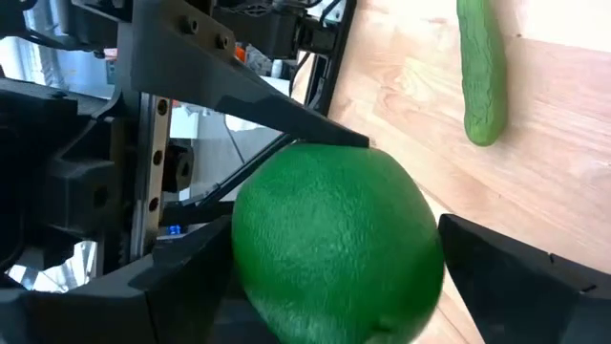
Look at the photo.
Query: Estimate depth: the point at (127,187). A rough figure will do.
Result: 12 cm
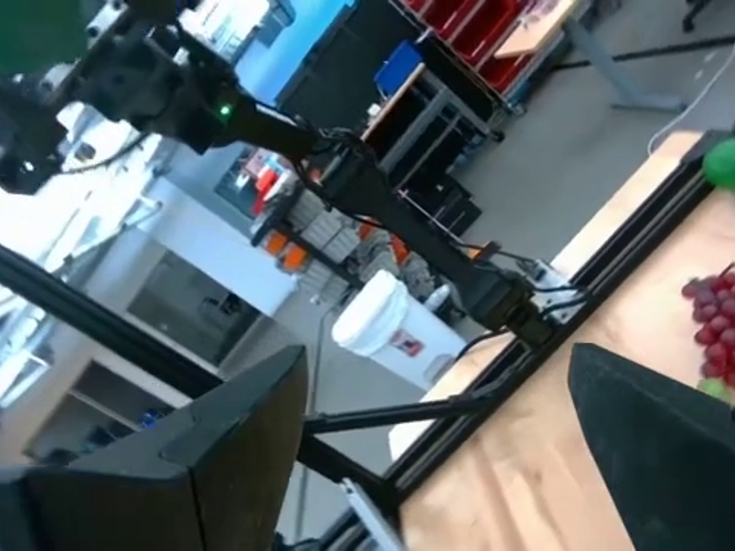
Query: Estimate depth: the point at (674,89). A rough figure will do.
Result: 247 cm
